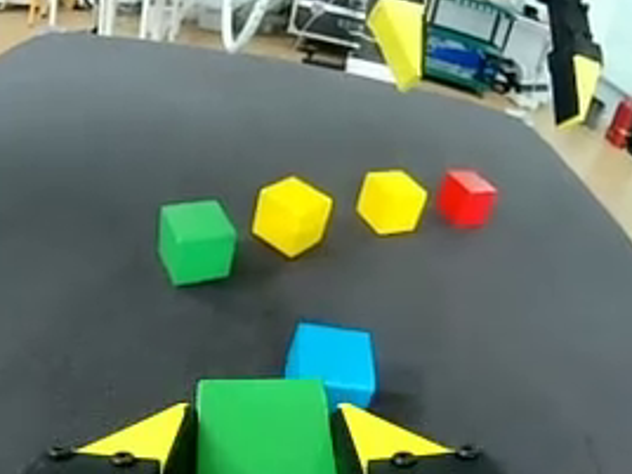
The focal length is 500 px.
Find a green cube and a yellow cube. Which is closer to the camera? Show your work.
Green cube: at (262, 430), depth ~ 9.8 cm
Yellow cube: at (291, 218), depth ~ 27.5 cm
Compare the depths: 9.8 < 27.5
Closer: green cube
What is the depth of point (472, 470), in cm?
6.7
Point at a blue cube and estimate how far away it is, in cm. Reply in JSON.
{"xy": [331, 354], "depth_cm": 18.9}
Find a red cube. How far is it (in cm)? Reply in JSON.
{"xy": [468, 199], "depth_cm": 33.9}
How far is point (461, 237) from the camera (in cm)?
33.9
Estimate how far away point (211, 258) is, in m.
0.245
